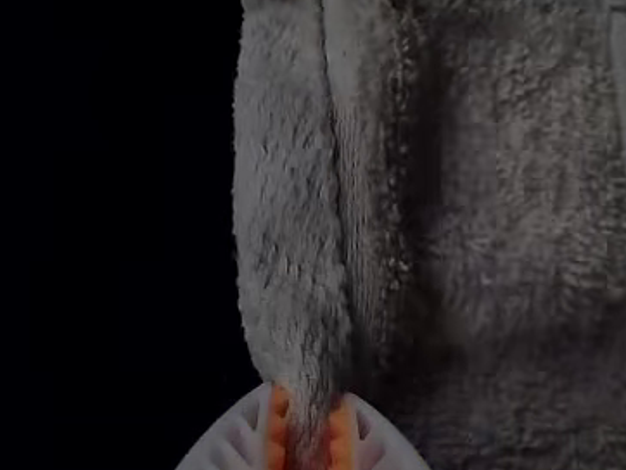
The picture puts the spot at pixel (574, 64) at a depth of 5.9 inches.
Relative to the camera, the spot at pixel (604, 42) sits at a depth of 5.9 inches.
The Euclidean distance from the spot at pixel (574, 64) to the spot at pixel (604, 42) measures 0.3 inches.
The distance between the lens and the spot at pixel (569, 54) is 5.9 inches.
The camera sees the spot at pixel (436, 386) at a depth of 5.4 inches.
The spot at pixel (554, 47) sits 5.9 inches from the camera.
In camera coordinates, the spot at pixel (540, 6) has a depth of 5.9 inches.
